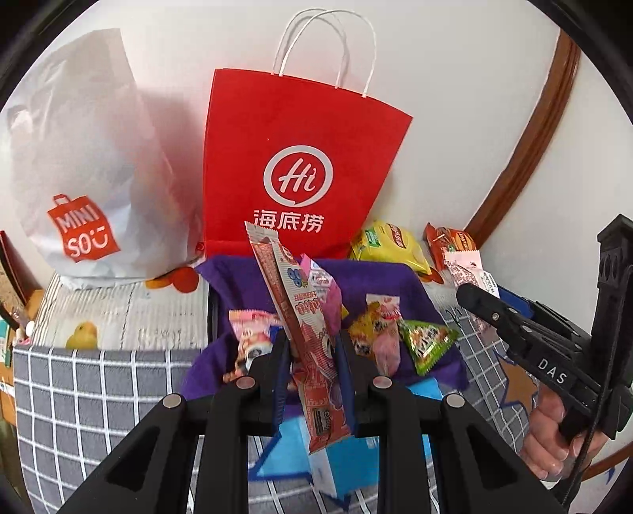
[request] is the surface at x=450, y=230 closer than 0.42 m to the camera
(A) Yes (B) No
[reply] B
[request] Looking at this photo, is the surface at x=390, y=87 or the surface at x=216, y=77 farther from where the picture was taken?
(A) the surface at x=216, y=77 (B) the surface at x=390, y=87
[reply] B
[request] Tell me how far into the scene the surface at x=190, y=273 sits, measured from the camera.
(A) 0.620 m (B) 0.325 m (C) 0.170 m (D) 0.089 m
[reply] B
[request] Taking the surface at x=469, y=302 as the reference, how far behind it is the surface at x=310, y=176 in depth?
(A) 0.129 m (B) 0.512 m (C) 0.257 m (D) 0.065 m
[reply] A
[request] How far from the surface at x=450, y=230 is the surface at x=216, y=77?
(A) 2.909 m (B) 0.274 m (C) 1.324 m (D) 0.603 m
[reply] D
[request] the depth at the surface at x=308, y=314?
(A) 0.118 m (B) 0.254 m
[reply] A
